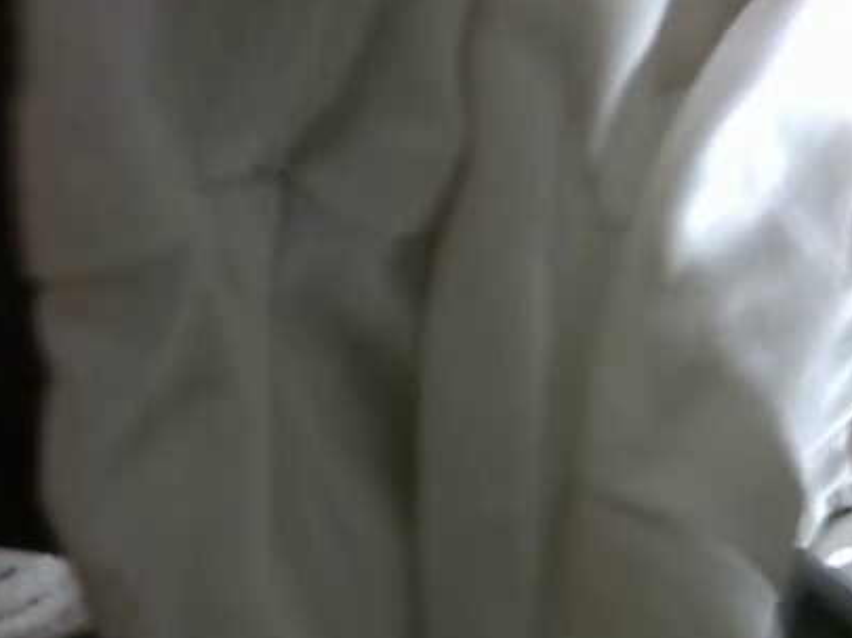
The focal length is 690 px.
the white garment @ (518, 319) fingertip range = 4.5 cm
